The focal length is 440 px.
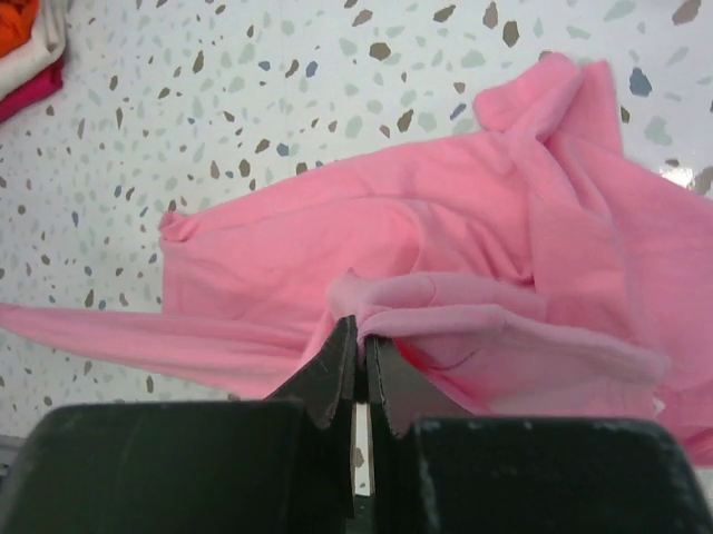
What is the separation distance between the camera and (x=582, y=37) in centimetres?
32.2

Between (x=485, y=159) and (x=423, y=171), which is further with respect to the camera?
(x=423, y=171)

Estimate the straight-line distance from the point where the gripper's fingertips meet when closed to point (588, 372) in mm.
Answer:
173

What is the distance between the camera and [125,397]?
536 mm

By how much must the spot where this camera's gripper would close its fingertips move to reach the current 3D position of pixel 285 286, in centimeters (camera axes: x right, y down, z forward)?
(-7.4, -0.6, 26.4)

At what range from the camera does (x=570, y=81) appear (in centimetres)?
30.9

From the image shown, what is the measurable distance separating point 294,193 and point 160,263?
0.659 feet

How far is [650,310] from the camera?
281 millimetres

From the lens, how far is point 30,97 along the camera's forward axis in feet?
1.917

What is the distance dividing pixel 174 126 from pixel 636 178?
0.457 meters

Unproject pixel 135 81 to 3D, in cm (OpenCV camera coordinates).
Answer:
(-27.4, -22.9, 51.7)

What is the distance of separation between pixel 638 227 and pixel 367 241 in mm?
200

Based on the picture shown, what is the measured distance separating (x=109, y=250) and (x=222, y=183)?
196 millimetres

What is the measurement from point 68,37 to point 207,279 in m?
0.404

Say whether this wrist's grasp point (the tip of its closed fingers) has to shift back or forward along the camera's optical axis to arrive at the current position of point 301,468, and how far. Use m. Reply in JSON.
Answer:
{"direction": "back", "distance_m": 0.107}

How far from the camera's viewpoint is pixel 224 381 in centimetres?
39.2

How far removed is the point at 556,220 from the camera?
0.293 metres

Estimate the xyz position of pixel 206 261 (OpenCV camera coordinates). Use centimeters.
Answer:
(-16.5, -1.2, 45.3)

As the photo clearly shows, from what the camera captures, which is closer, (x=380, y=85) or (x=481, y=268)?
(x=481, y=268)

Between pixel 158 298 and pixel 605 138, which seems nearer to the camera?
pixel 605 138

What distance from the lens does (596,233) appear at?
281 mm

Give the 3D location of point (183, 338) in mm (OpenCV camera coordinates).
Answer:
(-169, 60, 404)

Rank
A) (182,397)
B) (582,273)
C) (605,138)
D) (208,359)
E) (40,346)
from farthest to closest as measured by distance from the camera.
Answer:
(40,346), (182,397), (208,359), (605,138), (582,273)

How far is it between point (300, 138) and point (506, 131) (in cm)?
19.6

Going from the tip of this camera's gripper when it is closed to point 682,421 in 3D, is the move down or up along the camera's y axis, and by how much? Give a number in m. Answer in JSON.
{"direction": "down", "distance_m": 0.075}

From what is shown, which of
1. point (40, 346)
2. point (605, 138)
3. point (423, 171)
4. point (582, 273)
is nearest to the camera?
point (582, 273)

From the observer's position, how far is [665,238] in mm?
289
